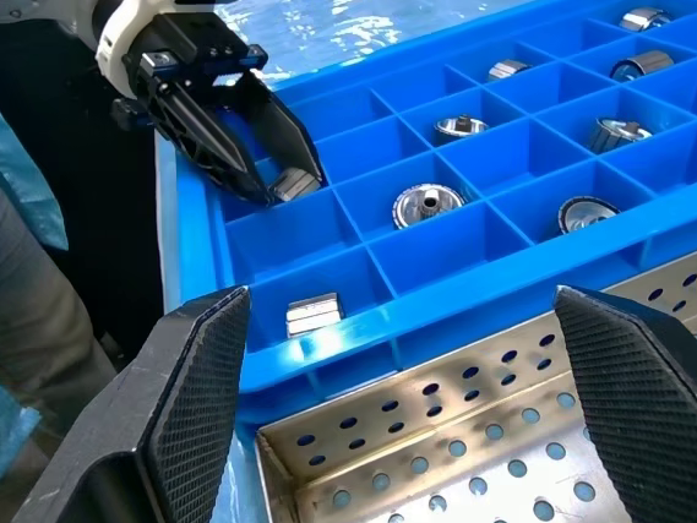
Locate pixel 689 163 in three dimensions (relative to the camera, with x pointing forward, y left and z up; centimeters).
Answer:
(22.9, -16.2, 4.7)

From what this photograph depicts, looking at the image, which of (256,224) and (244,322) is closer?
(244,322)

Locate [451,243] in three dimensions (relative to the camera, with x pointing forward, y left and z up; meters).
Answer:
(0.212, -0.045, 0.008)

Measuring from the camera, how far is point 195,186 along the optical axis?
0.771 ft

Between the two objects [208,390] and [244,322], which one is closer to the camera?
[208,390]

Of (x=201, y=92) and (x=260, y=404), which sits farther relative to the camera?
(x=201, y=92)

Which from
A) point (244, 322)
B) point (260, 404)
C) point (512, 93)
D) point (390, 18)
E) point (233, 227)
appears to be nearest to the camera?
point (244, 322)

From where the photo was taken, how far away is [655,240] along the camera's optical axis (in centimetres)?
15.6

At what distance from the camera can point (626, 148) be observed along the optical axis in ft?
0.706

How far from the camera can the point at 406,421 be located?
0.554 ft

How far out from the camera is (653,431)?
71 millimetres

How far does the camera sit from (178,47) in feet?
0.744

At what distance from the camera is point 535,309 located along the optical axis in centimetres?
15.5

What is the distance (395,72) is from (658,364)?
28.7 cm

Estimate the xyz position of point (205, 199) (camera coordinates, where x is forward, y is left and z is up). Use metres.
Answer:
(0.226, 0.067, 0.029)

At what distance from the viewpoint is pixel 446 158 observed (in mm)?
248

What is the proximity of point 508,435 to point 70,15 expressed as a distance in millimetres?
297

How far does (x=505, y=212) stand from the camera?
210 mm

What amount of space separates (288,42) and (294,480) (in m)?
0.537

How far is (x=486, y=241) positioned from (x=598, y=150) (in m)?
0.084

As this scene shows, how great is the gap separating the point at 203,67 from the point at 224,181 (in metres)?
0.059

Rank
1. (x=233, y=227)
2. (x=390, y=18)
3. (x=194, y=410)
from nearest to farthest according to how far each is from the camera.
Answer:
(x=194, y=410) → (x=233, y=227) → (x=390, y=18)

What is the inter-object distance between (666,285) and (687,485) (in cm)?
12.5
